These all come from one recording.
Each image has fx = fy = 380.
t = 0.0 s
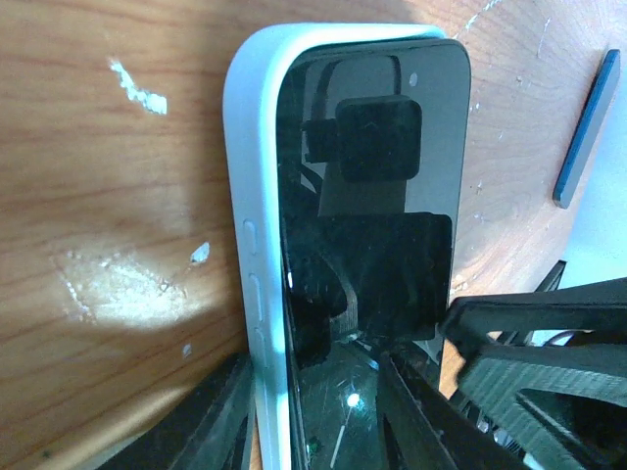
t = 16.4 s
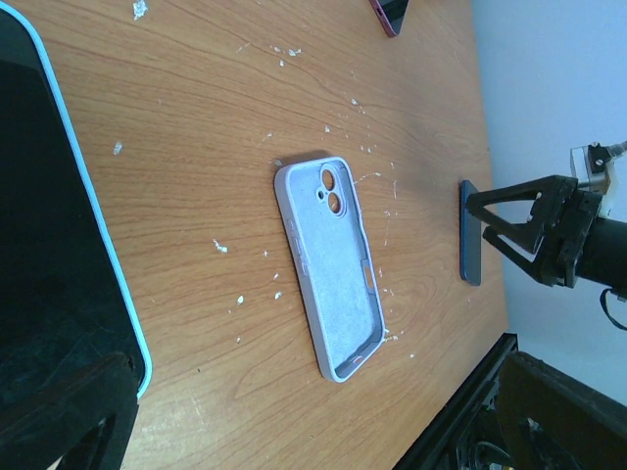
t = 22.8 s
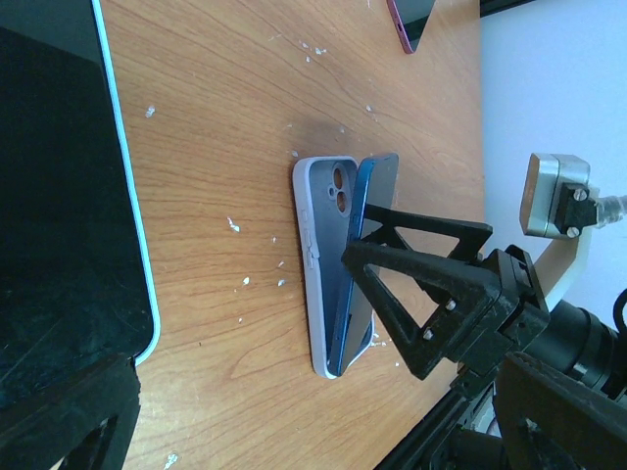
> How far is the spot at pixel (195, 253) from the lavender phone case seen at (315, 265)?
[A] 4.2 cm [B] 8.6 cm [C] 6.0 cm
B
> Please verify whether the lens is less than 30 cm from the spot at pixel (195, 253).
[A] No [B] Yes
B
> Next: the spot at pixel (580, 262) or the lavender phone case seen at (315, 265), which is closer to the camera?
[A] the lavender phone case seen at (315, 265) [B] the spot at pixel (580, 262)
B
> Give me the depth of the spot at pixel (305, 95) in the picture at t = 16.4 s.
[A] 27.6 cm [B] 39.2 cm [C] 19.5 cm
A
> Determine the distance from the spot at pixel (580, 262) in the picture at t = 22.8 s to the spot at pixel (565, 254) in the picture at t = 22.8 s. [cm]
0.8 cm.
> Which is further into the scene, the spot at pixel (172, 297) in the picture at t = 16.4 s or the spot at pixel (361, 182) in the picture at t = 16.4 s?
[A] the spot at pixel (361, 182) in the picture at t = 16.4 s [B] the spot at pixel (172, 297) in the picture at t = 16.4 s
A
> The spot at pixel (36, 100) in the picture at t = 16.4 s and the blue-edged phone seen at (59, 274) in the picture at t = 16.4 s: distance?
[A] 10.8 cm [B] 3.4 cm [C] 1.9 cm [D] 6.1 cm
D
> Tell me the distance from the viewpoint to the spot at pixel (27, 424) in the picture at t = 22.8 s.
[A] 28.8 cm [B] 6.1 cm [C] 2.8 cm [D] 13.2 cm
B
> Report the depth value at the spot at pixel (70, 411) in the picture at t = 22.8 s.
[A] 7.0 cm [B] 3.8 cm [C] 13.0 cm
A
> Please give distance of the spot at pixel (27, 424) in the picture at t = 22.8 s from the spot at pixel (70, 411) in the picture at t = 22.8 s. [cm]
1.0 cm.
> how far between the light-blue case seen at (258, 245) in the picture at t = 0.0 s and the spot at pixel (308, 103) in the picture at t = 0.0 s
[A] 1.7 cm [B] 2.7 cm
B
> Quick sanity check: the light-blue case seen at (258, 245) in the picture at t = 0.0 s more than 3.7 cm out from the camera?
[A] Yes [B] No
A
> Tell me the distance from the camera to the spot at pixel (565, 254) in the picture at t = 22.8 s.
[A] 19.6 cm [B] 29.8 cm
A
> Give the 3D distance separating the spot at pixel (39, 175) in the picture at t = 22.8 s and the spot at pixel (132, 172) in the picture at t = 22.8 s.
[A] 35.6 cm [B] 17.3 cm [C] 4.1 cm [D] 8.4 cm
C
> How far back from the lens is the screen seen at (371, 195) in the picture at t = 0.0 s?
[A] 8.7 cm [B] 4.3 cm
A
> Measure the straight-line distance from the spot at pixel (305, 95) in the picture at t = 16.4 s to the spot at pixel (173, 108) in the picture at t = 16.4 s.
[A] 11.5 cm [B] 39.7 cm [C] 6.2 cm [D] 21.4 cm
A
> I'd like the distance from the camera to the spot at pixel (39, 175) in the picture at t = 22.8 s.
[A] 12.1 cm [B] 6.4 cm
A
